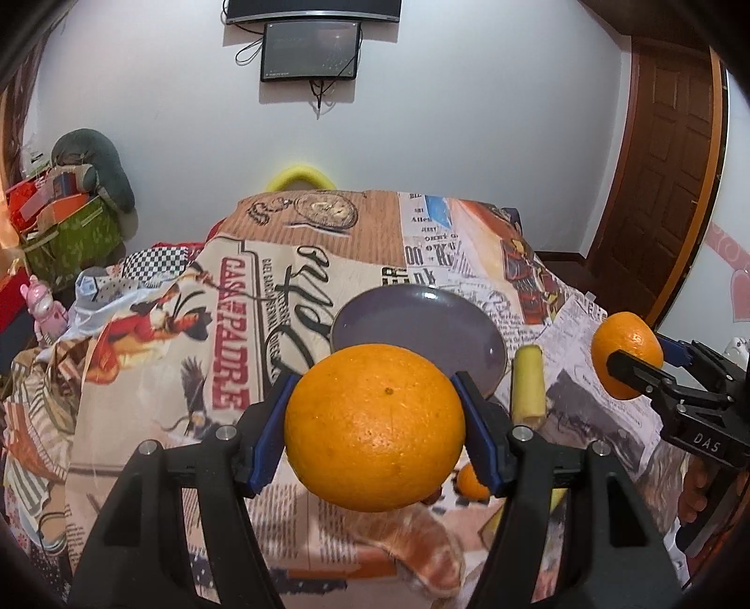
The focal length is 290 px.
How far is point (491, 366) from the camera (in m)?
0.29
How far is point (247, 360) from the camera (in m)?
0.28
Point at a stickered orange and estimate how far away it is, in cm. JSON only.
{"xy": [373, 424], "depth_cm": 7.6}
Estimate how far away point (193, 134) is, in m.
0.93
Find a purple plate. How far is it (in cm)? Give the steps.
Position in the image: (425, 320)
Edge pixels: (343, 307), (506, 356)
Size in pixels = sqrt((506 - 343)**2 + (356 - 307)**2) = 170 px
Real size ~ 19.7 cm
Depth = focal length * real size / size in pixels = 290 * 19.7 / 170 = 33.6 cm
